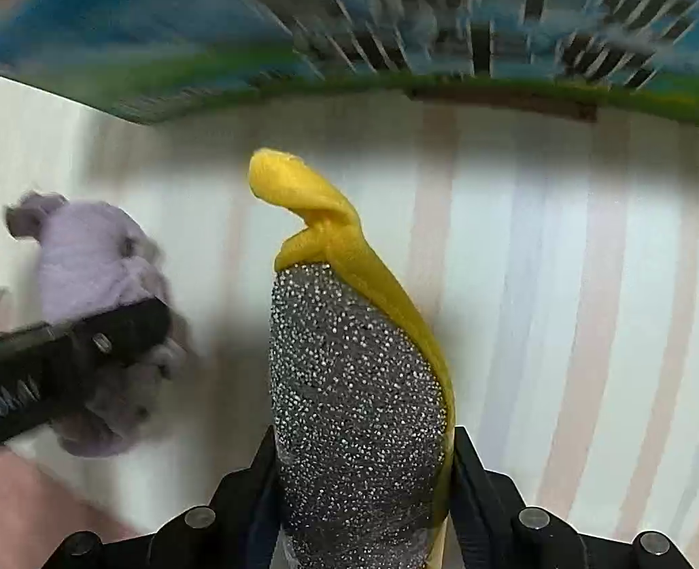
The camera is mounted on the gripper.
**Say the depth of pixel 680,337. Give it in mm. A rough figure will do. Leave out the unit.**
96

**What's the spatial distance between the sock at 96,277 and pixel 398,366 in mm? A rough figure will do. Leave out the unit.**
96

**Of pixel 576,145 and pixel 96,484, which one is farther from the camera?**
pixel 96,484

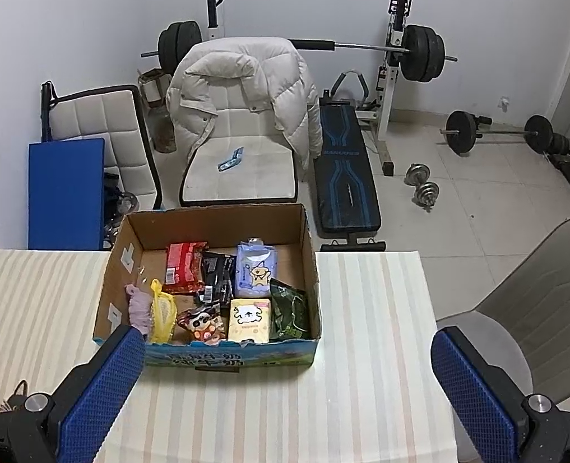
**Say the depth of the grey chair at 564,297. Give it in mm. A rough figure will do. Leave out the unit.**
611

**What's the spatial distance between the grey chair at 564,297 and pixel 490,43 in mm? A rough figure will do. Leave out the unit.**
1812

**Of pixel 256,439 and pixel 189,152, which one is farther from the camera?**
pixel 189,152

